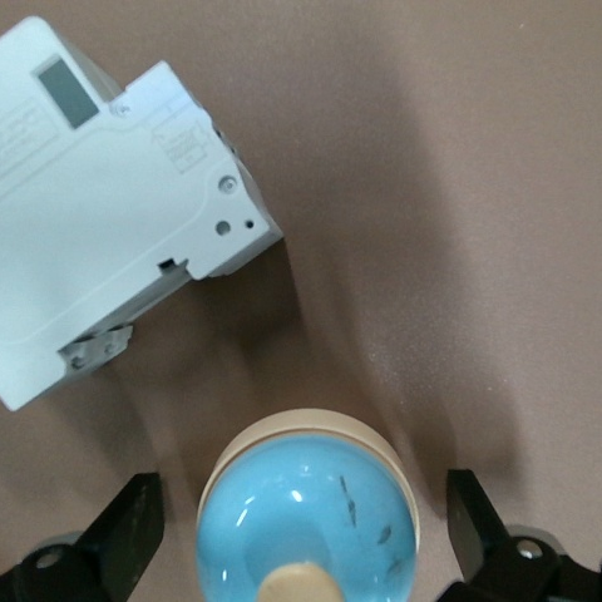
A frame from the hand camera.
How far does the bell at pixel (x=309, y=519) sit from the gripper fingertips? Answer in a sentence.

The gap between the jaw tips and the bell at pixel (x=309, y=519) is about 5.5 cm.

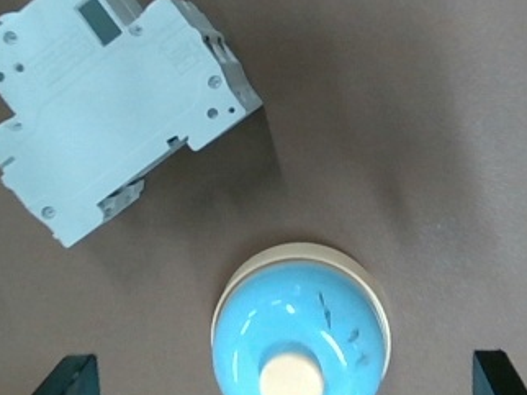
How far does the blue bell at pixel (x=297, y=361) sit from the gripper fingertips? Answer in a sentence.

The gap between the jaw tips and the blue bell at pixel (x=297, y=361) is about 3.1 cm.

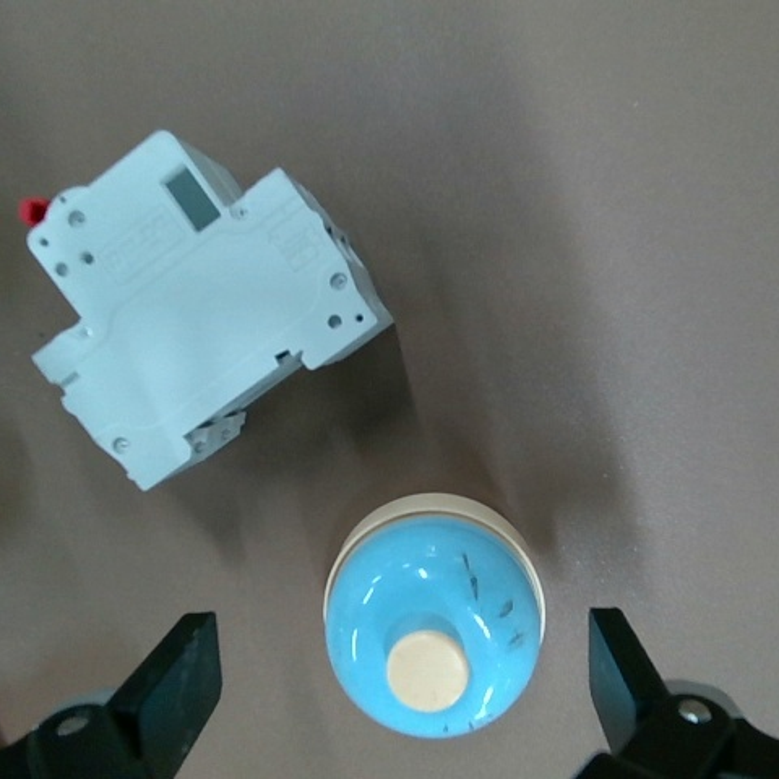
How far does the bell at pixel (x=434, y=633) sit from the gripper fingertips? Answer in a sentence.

The gap between the jaw tips and the bell at pixel (x=434, y=633) is about 1.5 cm.

